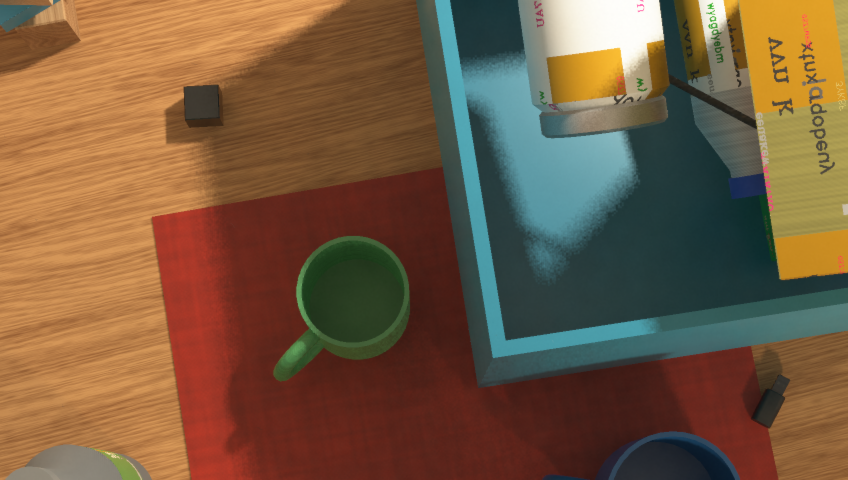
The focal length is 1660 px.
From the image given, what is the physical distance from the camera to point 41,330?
1.108 m

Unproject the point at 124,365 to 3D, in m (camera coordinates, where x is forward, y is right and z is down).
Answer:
(1.105, -0.199, 0.083)

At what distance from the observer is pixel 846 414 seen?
110.1 cm

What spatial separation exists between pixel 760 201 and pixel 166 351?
15.87 inches

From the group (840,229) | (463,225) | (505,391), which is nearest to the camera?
(840,229)

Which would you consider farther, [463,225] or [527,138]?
[527,138]

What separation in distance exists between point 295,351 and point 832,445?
362mm

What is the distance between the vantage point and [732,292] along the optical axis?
1.109 m

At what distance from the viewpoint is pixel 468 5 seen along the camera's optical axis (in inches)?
44.91

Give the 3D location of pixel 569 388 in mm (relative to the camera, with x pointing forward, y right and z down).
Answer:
(1102, 96, 98)

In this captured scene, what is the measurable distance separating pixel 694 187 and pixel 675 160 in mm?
22

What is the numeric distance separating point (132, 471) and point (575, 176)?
35.1 cm

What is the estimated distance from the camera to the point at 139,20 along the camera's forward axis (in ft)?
3.749

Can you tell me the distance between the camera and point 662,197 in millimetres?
1120

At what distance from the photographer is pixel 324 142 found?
112.9 cm

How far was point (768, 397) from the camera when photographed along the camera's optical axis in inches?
42.95

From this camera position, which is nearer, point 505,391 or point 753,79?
point 753,79
